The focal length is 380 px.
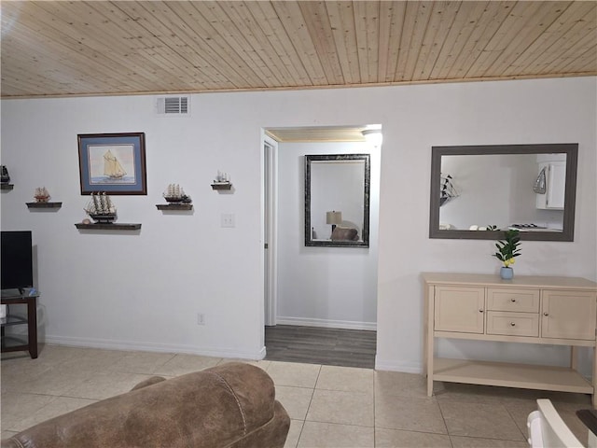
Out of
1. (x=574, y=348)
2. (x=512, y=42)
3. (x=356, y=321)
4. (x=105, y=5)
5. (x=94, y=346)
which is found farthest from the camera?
(x=356, y=321)

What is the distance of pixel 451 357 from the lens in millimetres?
3113

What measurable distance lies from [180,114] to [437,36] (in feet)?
7.22

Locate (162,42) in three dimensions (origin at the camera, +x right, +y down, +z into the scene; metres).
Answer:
(-0.82, -1.09, 2.29)

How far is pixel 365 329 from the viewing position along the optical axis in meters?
4.30

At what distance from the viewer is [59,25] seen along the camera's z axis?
209 cm

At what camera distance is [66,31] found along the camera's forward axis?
2.16 meters

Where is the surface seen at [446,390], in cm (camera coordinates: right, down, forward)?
(111, 125, 285)

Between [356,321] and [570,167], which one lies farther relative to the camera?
[356,321]

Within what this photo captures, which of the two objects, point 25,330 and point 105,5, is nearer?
point 105,5

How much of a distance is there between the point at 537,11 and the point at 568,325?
1960 millimetres

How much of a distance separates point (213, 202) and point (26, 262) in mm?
1736

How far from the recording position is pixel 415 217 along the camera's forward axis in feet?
10.2

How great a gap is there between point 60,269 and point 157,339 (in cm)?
117

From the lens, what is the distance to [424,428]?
2.37 metres

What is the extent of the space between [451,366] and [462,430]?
610 millimetres

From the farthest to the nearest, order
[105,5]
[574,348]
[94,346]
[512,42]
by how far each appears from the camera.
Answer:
1. [94,346]
2. [574,348]
3. [512,42]
4. [105,5]

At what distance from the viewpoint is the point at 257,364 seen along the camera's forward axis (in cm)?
328

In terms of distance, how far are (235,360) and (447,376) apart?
1.75 meters

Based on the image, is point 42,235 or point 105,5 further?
point 42,235

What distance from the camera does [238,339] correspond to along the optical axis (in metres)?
3.42

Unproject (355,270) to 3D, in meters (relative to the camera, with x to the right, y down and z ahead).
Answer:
(0.65, 0.52, 4.32)

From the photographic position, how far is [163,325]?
3.54 meters
